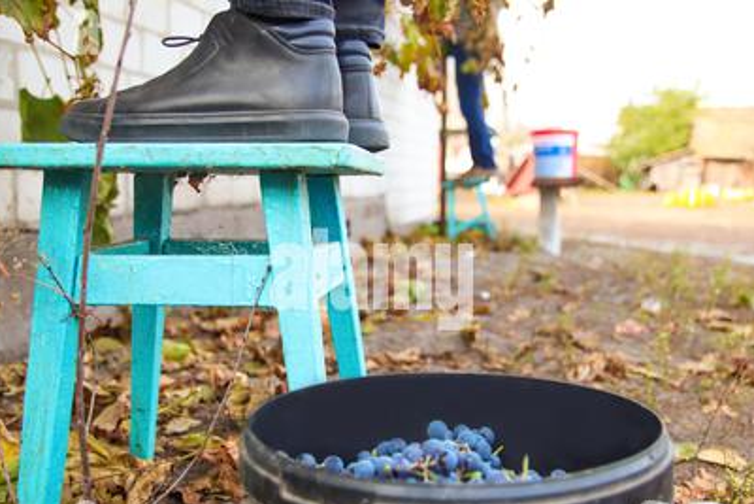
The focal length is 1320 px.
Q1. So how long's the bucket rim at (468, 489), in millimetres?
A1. approx. 317 mm

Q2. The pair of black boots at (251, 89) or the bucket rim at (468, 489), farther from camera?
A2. the pair of black boots

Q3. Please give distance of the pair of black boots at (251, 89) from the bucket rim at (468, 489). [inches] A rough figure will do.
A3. approx. 20 in

